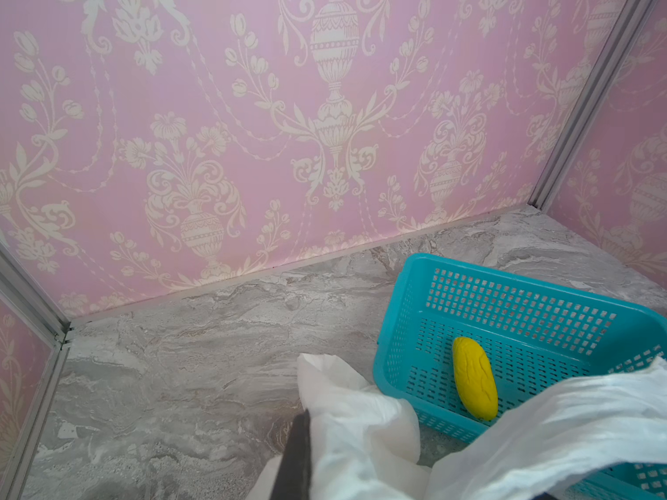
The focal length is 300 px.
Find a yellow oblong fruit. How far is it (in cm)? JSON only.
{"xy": [471, 365], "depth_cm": 45.0}
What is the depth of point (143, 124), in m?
0.463
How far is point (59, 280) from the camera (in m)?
0.566
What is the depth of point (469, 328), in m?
0.550
